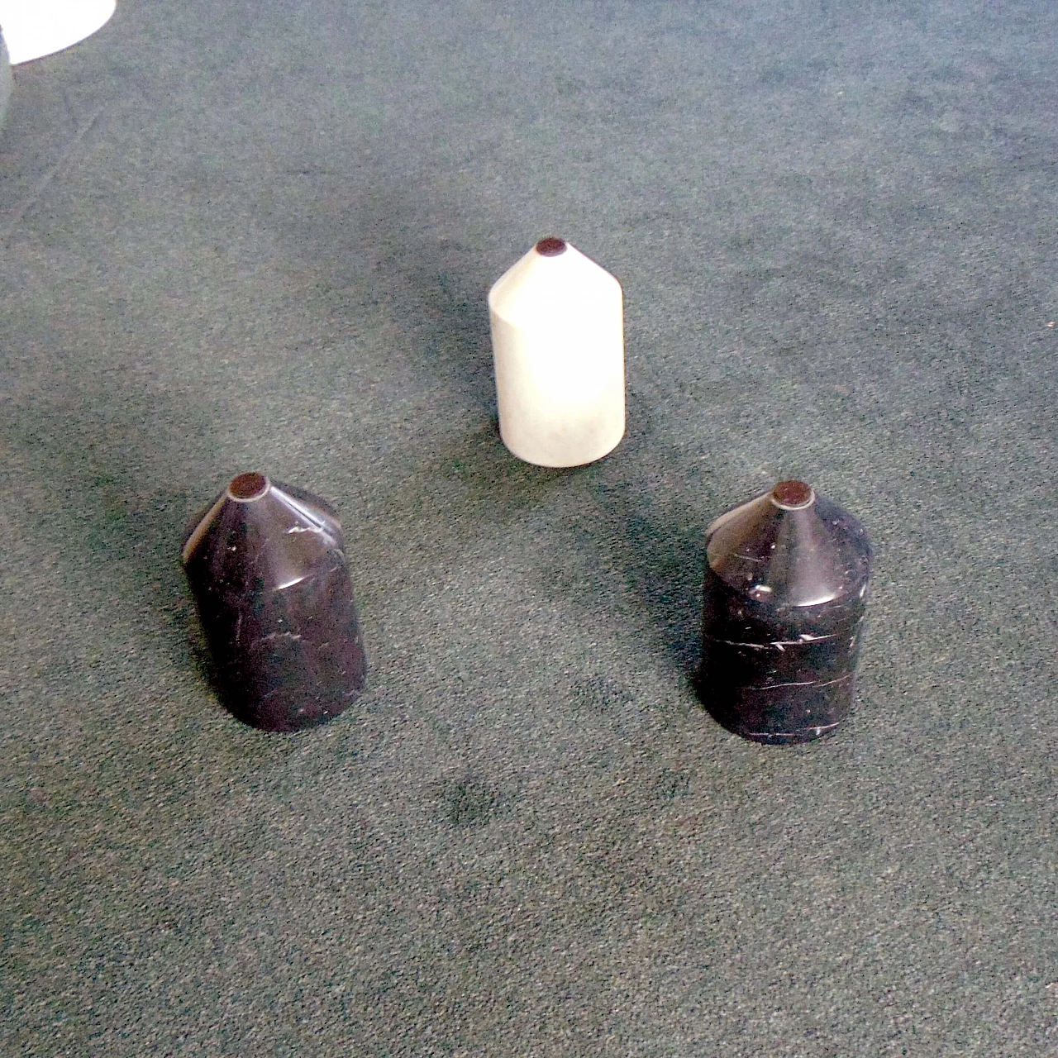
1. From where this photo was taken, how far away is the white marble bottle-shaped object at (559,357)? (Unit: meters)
~1.56 m
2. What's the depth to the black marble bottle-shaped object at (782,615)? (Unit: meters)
~1.32 m
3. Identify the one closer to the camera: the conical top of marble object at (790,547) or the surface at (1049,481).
the conical top of marble object at (790,547)
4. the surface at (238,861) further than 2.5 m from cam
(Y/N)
N
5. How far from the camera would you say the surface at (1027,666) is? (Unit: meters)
~1.46 m
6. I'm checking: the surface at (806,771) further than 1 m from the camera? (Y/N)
Y
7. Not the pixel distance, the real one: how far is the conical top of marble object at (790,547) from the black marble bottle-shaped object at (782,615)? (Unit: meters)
~0.05 m
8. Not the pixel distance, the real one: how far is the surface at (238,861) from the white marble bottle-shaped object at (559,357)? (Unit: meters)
~0.47 m
